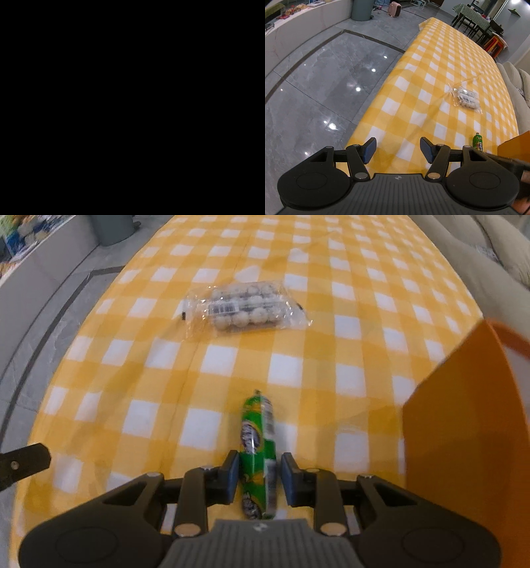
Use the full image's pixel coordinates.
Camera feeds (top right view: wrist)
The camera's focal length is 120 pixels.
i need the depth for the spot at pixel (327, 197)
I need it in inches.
1.5 inches
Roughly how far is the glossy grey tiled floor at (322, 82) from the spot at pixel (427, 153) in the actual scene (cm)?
76.9 centimetres
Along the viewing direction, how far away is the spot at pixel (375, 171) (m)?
0.161 metres
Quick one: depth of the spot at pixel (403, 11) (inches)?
71.4 inches
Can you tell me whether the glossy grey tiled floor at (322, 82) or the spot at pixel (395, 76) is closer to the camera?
the spot at pixel (395, 76)
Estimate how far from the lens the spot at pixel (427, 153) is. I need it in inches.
4.4 inches
